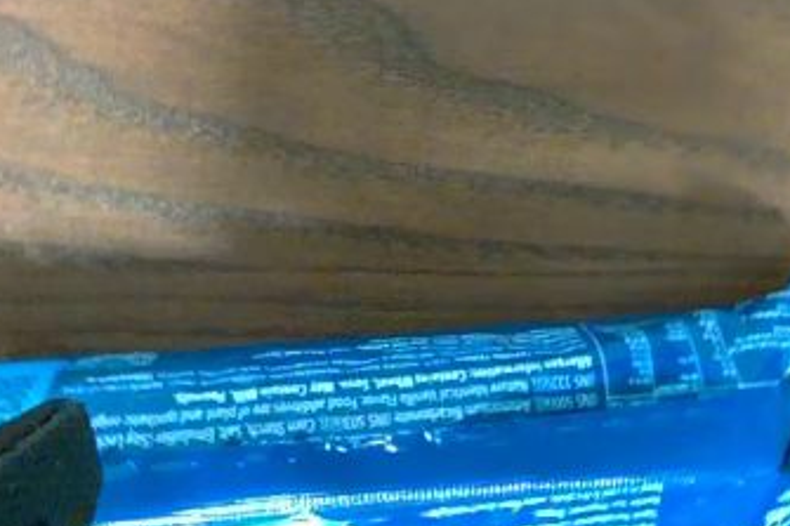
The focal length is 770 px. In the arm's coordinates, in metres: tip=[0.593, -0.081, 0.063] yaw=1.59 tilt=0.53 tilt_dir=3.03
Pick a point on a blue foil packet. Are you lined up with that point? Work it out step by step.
Blue foil packet: pixel (366, 421)
Where the gripper would land: (423, 399)
Offset right in the image ≈ -0.009 m
Offset up in the image ≈ -0.003 m
Image right, in the arm's axes = (cos(yaw), sin(yaw)) = (cos(1.59), sin(1.59)) = (-0.019, 1.000)
Image up, in the arm's axes = (-sin(yaw), cos(yaw)) = (-1.000, -0.019)
Move = offset right × image right + offset up × image up = -0.009 × (-0.019, 1.000) + (-0.003) × (-1.000, -0.019) = (0.003, -0.009) m
Target = tip + move = (0.593, -0.081) + (0.003, -0.009) = (0.596, -0.090) m
Length of the move = √(0.003² + (-0.009)²) = 0.009 m
Lined up (within 0.02 m)? 0.009 < 0.02, so yes
